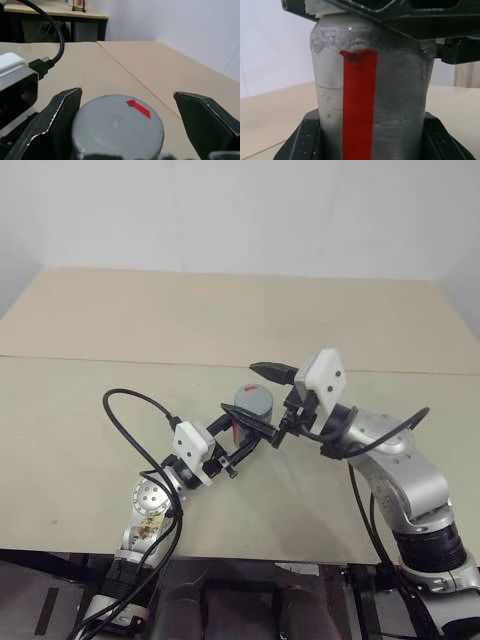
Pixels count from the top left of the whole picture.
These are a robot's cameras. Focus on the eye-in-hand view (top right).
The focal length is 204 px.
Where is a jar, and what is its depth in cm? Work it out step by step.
Location: (358, 131)
Edges: (319, 113), (422, 126)
Apparent span = √((422 − 319)² + (126 − 113)²) = 104 px
Actual span ≈ 3.6 cm
Depth = focal length × actual span / apparent span = 204 × 3.6 / 104 = 7.1 cm
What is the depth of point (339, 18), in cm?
5.9
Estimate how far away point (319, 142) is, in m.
0.069
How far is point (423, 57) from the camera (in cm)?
6.1
